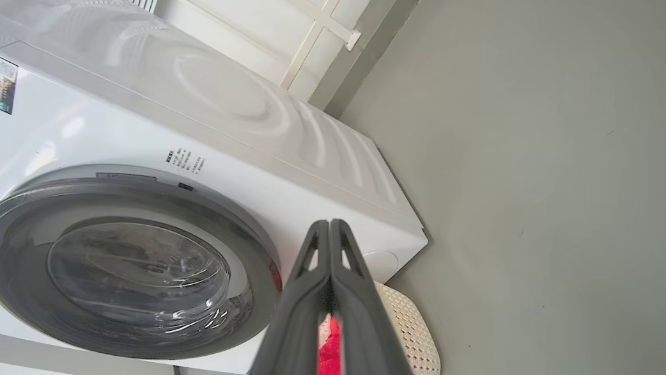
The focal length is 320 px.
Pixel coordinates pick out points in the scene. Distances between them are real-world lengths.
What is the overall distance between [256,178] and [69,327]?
0.452 metres

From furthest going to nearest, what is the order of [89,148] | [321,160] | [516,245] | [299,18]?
1. [299,18]
2. [321,160]
3. [516,245]
4. [89,148]

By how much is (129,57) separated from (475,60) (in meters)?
0.659

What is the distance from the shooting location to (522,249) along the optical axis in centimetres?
46.2

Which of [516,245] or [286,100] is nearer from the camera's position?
[516,245]

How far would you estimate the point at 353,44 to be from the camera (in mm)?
1136

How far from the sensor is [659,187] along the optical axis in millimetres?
352

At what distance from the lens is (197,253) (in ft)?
1.771

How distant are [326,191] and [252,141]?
13.9 centimetres

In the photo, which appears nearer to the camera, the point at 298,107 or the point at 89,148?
the point at 89,148

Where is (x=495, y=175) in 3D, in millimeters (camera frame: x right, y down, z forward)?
(272, -20, 542)

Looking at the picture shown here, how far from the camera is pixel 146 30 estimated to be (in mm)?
550

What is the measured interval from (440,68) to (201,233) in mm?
667

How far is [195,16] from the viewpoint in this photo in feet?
3.586

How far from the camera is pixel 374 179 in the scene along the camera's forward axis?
2.170ft

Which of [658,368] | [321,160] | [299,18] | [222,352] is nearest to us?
[658,368]

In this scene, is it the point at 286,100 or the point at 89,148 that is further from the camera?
the point at 286,100

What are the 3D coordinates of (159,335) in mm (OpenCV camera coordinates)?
(-349, 298, 620)

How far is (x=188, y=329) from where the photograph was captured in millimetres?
623

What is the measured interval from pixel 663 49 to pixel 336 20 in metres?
1.034

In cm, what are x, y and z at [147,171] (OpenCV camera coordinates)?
(-24.7, -2.2, 40.5)

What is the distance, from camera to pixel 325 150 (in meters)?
0.633

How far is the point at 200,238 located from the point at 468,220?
441mm
